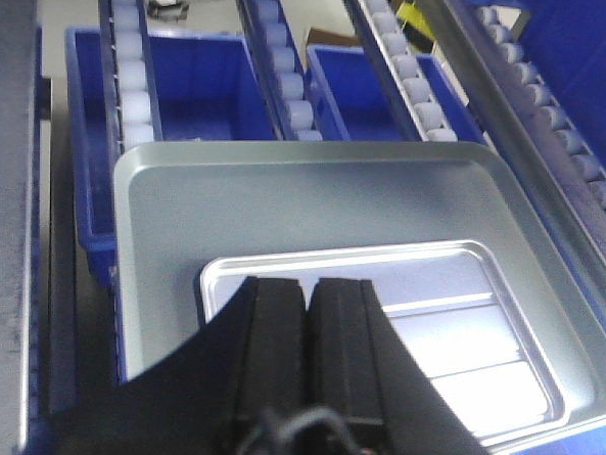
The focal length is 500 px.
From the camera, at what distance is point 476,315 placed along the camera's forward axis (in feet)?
1.263

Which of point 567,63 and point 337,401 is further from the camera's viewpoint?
point 567,63

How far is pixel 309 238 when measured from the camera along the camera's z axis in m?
0.373

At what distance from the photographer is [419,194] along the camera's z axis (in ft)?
1.432

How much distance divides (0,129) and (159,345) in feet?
0.532

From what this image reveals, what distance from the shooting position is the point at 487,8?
0.624m

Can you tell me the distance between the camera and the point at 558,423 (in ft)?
1.167

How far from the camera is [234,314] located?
0.095 meters

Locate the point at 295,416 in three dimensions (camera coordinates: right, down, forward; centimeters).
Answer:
(-0.1, 2.7, 7.4)

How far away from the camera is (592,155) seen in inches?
21.41

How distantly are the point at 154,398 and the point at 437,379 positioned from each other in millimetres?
296

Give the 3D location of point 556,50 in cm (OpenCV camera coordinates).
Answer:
(29.2, -20.5, 58.6)

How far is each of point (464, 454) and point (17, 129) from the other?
1.065 feet

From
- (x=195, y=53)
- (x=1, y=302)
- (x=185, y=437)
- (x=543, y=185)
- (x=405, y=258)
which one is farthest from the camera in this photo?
(x=195, y=53)

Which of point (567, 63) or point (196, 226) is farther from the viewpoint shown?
point (567, 63)

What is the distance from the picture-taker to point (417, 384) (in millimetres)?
79

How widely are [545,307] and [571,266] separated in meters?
0.077
